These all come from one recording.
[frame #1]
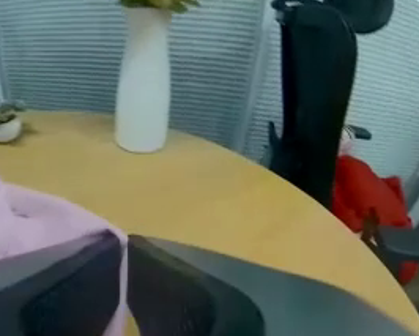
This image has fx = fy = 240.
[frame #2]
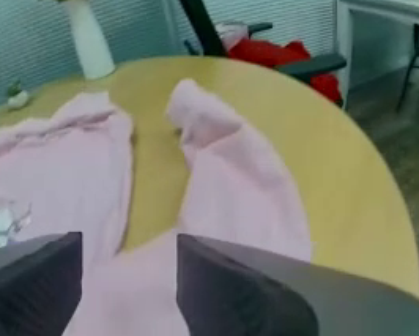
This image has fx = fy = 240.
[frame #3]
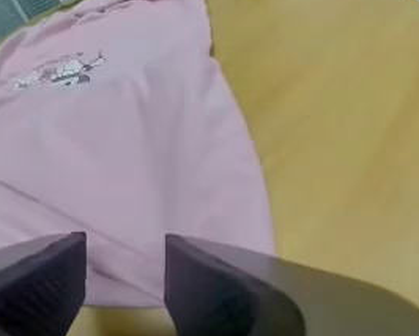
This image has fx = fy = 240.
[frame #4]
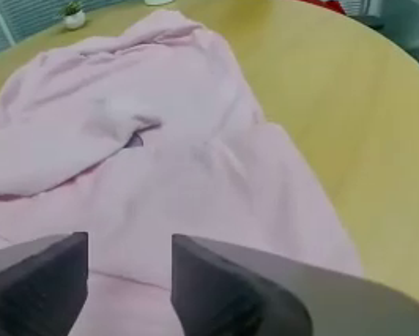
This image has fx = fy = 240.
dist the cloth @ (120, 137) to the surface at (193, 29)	9 inches
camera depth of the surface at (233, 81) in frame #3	7 inches
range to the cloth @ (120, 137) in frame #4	9 inches
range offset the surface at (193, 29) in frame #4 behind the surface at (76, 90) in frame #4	2 inches
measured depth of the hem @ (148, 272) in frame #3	5 inches
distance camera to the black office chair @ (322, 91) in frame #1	16 inches
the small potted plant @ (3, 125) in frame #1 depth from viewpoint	12 inches
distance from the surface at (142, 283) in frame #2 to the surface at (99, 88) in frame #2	19 inches
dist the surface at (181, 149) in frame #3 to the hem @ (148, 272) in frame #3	3 inches
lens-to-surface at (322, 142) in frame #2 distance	11 inches
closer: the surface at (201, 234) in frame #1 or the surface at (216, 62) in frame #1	the surface at (201, 234) in frame #1
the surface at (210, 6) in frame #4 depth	20 inches
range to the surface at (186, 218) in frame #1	12 inches
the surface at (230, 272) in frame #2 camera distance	3 inches
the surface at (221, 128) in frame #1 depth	38 inches
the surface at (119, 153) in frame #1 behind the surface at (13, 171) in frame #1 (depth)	4 inches
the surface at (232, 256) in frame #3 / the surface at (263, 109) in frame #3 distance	4 inches
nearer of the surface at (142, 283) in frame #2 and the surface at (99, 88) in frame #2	the surface at (142, 283) in frame #2
